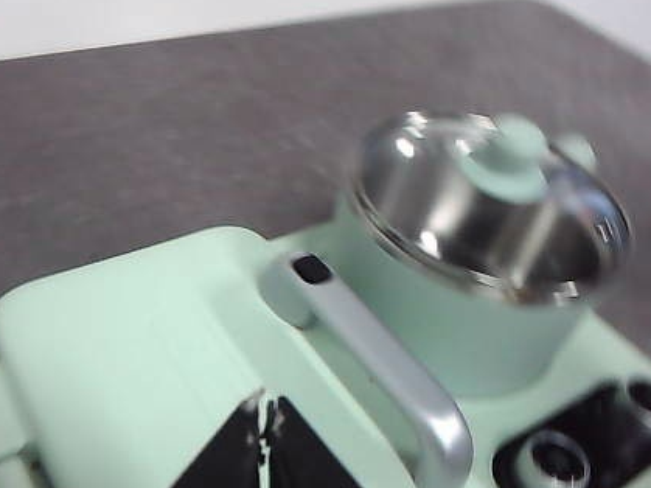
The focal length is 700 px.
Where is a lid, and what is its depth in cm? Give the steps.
Location: (499, 209)
Edges: (358, 155), (626, 249)
Apparent size = √((626 - 358)² + (249 - 155)²) = 284 px
Physical size ≈ 14.5 cm
Depth = focal length · physical size / apparent size = 700 · 14.5 / 284 = 35.7 cm
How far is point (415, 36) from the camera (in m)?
0.884
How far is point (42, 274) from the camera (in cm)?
49.2
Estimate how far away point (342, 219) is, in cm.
38.7
